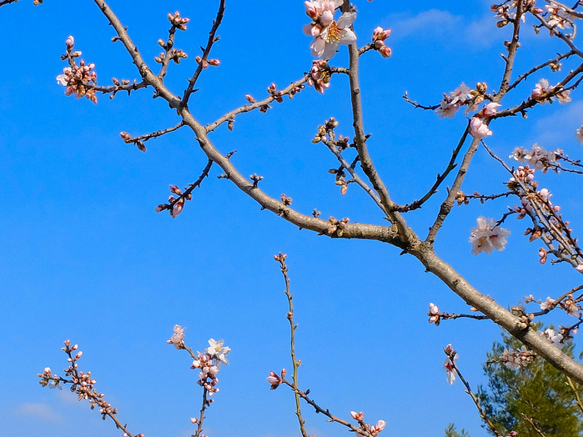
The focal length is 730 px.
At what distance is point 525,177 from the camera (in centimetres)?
264

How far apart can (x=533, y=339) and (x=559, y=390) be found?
16.5 metres

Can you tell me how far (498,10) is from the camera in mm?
3161

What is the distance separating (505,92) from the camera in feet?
4.52

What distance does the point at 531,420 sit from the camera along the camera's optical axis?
239 cm

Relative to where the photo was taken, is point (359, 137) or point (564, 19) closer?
point (359, 137)

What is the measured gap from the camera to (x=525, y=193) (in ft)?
7.63

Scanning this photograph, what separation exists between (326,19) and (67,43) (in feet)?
2.22

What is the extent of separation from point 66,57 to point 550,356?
120cm

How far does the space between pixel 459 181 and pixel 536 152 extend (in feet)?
6.71

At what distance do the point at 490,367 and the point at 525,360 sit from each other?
19.0 m

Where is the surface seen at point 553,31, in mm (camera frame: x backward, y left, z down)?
(-2943, -927, -670)

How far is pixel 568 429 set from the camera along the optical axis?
1729cm

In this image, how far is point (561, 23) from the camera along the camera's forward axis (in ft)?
10.2

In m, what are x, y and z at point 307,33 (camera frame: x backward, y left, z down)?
(-1.32, -0.02, -0.31)

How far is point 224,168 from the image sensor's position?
1.34 m

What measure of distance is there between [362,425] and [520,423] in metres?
15.8

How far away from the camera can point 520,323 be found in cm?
137

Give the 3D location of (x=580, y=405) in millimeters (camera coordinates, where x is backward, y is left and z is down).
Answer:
(-1982, -722, 484)

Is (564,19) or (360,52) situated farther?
(564,19)
